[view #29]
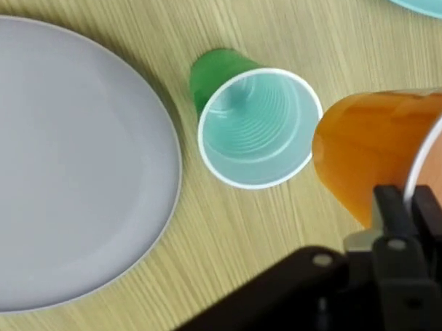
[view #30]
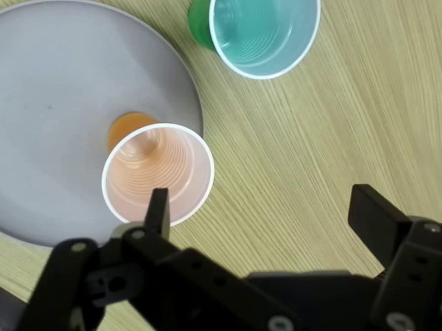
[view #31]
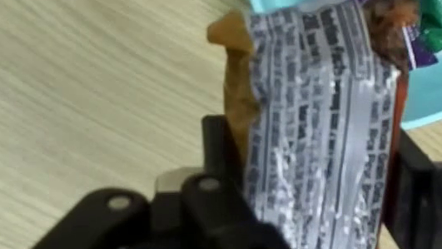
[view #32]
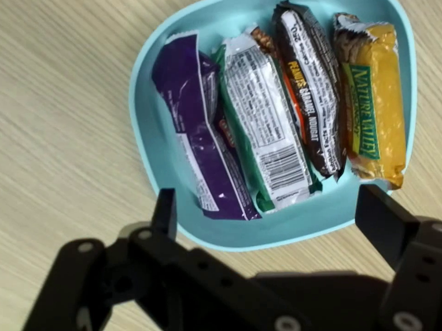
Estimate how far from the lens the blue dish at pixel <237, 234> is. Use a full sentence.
Seen from the camera, the blue dish at pixel <237, 234> lies at a depth of 26.2 centimetres.
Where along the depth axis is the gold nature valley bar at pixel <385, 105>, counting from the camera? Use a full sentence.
In camera coordinates, the gold nature valley bar at pixel <385, 105> has a depth of 21.1 centimetres.
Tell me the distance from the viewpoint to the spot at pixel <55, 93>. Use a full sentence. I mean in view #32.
The distance from the camera to the spot at pixel <55, 93> comes out to 22.2 centimetres.
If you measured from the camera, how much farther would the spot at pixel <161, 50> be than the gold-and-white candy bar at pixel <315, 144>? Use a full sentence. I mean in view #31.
The depth of the spot at pixel <161, 50> exceeds that of the gold-and-white candy bar at pixel <315, 144> by 12.1 centimetres.
